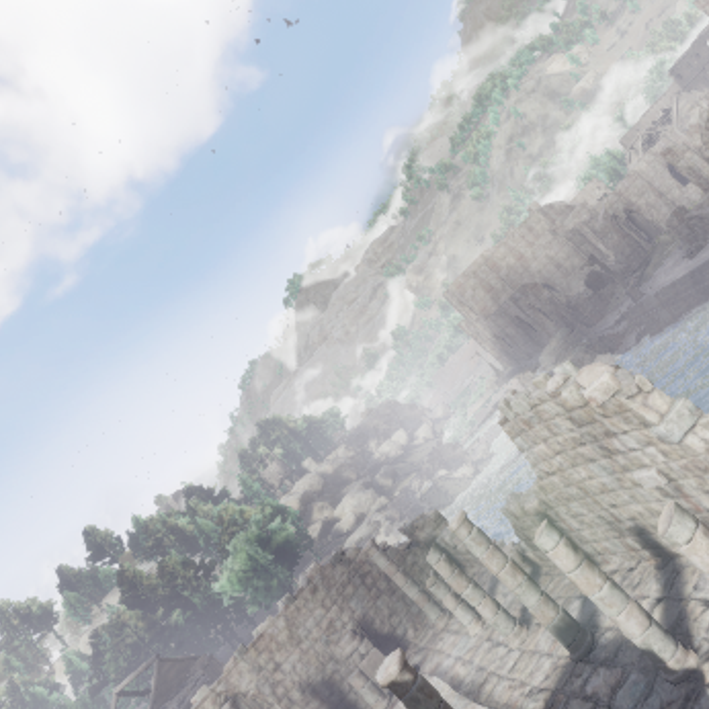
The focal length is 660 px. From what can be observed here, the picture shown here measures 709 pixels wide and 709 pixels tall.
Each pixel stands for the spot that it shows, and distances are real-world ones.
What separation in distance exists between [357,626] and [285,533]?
136 feet

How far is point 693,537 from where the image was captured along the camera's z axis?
8.57m

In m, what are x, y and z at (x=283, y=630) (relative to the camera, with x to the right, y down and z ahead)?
(-2.67, 10.39, 26.10)

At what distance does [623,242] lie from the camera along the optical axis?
196 feet

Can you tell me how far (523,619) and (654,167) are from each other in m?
54.4

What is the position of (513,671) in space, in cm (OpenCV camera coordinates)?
(410, 802, 1752)

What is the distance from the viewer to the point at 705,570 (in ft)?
28.3

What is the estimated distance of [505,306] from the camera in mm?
71815

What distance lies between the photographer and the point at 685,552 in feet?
28.4

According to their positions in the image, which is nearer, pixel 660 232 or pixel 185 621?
pixel 660 232

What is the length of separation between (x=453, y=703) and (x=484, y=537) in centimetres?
583

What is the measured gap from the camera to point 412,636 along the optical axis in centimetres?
2682

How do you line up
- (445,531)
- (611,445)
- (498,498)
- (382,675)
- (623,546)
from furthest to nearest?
1. (498,498)
2. (445,531)
3. (623,546)
4. (611,445)
5. (382,675)

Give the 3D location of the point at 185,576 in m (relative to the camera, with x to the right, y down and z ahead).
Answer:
(-19.21, 24.94, 77.56)

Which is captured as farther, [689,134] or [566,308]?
[566,308]

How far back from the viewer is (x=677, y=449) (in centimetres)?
1187

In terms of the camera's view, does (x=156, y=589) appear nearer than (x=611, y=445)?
No

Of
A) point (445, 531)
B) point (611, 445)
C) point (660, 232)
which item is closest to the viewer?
point (611, 445)

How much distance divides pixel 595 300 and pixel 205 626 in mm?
55322

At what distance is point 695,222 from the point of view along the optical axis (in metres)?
45.3

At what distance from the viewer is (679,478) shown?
491 inches

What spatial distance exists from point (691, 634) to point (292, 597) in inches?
671

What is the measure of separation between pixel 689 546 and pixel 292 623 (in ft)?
67.0
